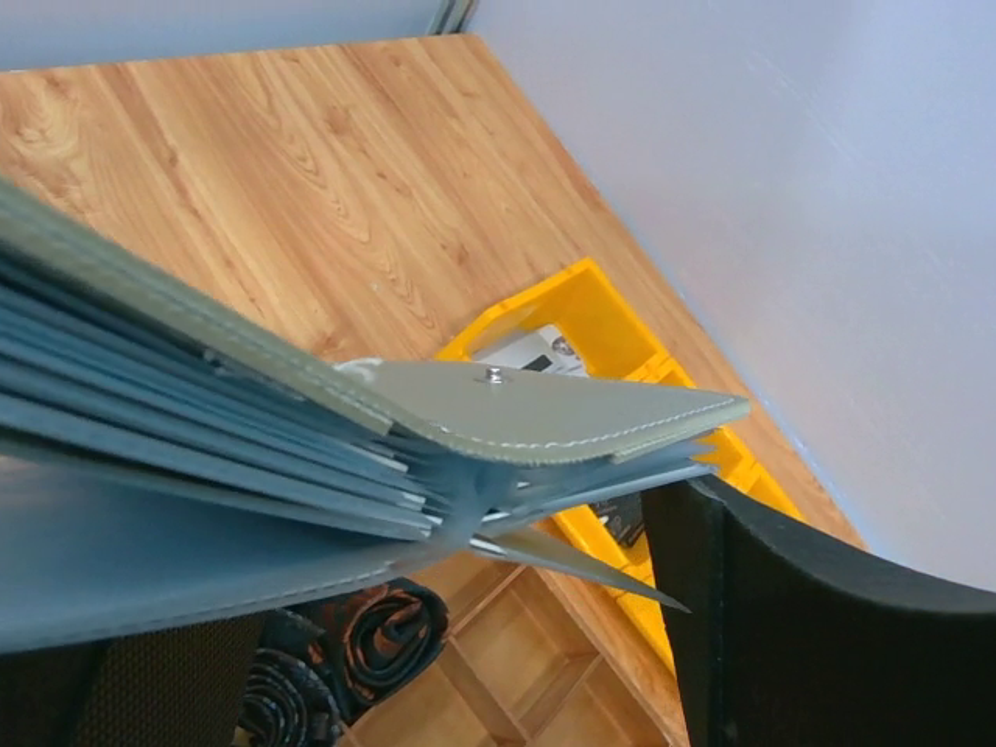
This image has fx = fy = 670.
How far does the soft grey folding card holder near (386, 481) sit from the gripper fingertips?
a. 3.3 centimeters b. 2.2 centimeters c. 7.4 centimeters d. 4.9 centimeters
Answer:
c.
